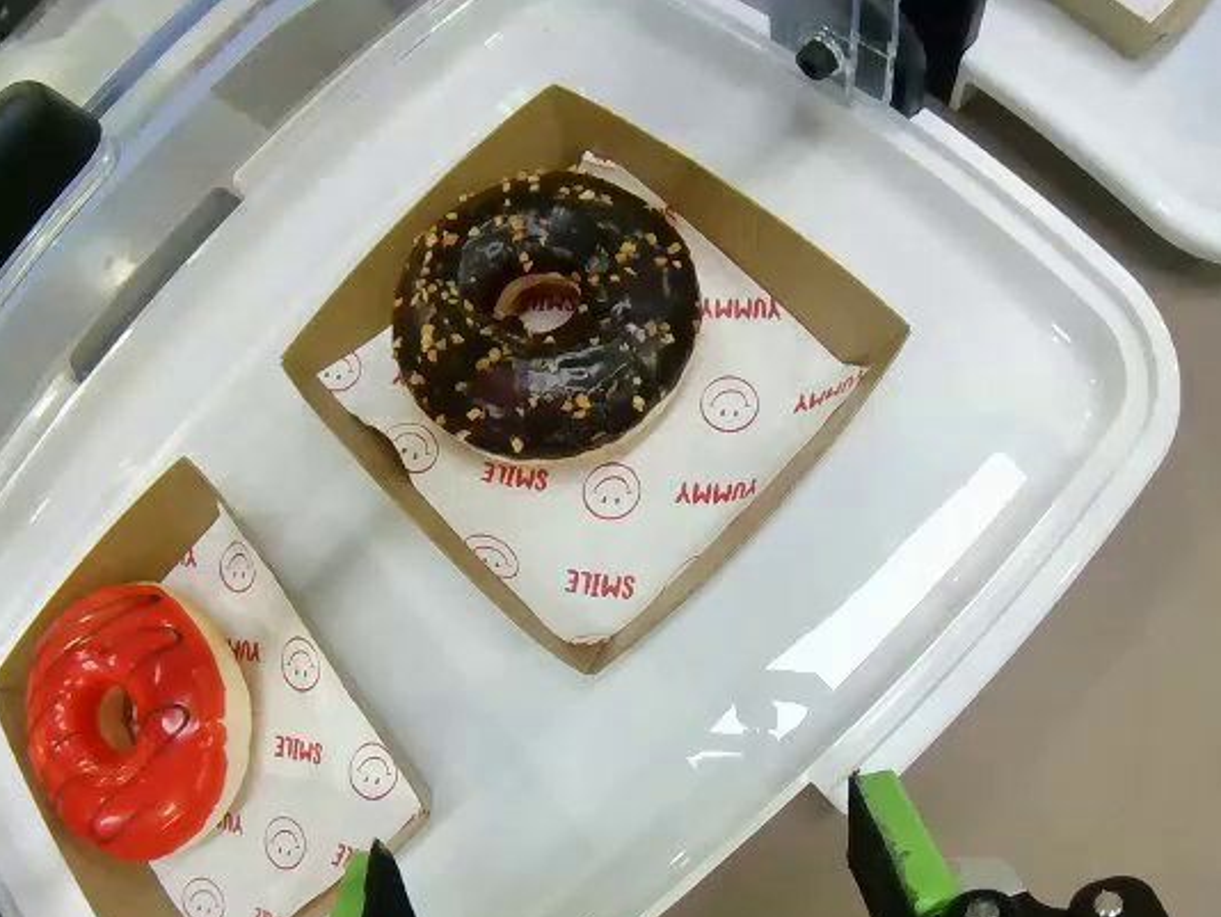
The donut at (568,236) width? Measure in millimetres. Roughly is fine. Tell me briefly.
The breadth of the donut at (568,236) is about 88 mm.

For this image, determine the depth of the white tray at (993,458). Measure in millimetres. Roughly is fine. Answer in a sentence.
The picture puts the white tray at (993,458) at a depth of 219 mm.

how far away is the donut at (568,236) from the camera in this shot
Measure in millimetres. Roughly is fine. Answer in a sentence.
Judging by eye, the donut at (568,236) is 228 mm from the camera.

